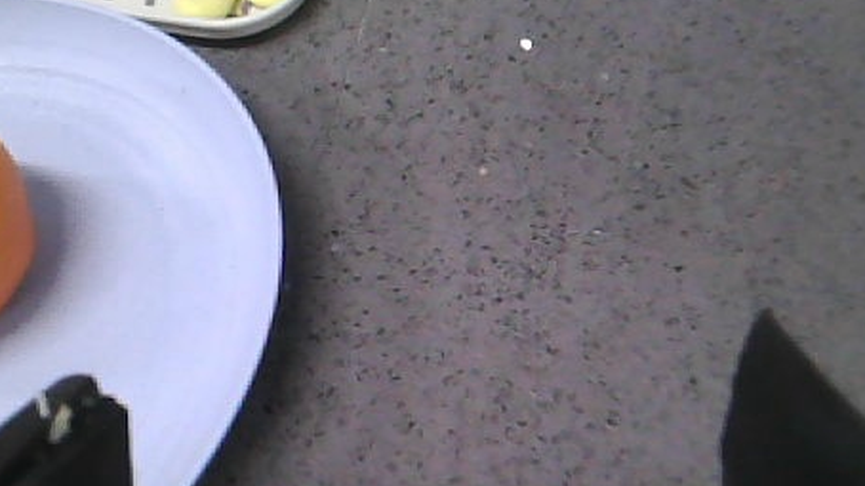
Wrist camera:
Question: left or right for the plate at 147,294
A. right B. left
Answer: B. left

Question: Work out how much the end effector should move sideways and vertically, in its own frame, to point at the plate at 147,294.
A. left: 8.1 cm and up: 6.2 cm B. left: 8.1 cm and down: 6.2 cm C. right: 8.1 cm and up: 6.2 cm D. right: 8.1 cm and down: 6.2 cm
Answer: B. left: 8.1 cm and down: 6.2 cm

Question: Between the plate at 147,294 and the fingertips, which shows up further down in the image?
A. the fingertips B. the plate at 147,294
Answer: A. the fingertips

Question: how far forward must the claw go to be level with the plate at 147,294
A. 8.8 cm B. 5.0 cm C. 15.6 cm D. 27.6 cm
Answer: C. 15.6 cm

